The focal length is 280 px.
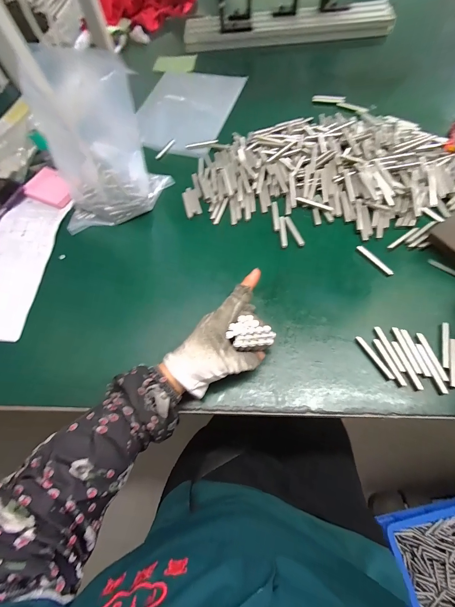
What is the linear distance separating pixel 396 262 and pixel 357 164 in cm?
17.6

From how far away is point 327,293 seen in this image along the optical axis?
1.255ft

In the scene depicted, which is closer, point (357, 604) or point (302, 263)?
point (357, 604)

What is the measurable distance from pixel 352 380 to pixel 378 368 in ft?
0.115

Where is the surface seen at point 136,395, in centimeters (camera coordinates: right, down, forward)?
(-8.9, 9.0, 27.6)

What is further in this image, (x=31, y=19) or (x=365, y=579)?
(x=31, y=19)

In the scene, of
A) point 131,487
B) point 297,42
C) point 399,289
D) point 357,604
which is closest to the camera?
point 357,604

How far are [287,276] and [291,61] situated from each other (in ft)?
2.272

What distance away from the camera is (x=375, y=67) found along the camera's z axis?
727mm

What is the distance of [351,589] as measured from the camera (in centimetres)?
22.3

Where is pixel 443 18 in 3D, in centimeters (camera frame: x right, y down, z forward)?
(55.9, -73.5, 72.7)

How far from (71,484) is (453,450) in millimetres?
977

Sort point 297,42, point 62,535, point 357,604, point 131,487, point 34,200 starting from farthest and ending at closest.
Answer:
1. point 297,42
2. point 131,487
3. point 34,200
4. point 62,535
5. point 357,604

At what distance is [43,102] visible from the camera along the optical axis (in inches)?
14.24

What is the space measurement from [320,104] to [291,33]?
0.300 metres

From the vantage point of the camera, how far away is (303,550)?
0.877 ft

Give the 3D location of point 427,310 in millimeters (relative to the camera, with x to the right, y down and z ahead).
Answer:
(253, 9, 356)

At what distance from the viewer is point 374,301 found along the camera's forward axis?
369mm

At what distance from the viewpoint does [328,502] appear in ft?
1.446

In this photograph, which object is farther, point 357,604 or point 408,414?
point 408,414

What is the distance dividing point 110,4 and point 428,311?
1174 millimetres

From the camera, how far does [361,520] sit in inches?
16.83

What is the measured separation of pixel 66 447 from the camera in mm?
254
